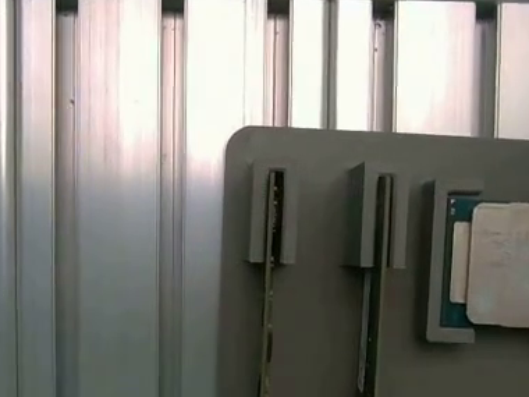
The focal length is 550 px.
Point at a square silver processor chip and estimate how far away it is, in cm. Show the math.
Position in the image: (524, 277)
Edge pixels: (524, 204), (524, 326)
Size in the image = 326 - 204 = 122 px
True size ≈ 4.3 cm
Depth = focal length × true size / size in the image = 550 × 4.3 / 122 = 19.4 cm
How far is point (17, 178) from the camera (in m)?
0.208
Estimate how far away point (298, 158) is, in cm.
20.2
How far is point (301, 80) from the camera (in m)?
0.208
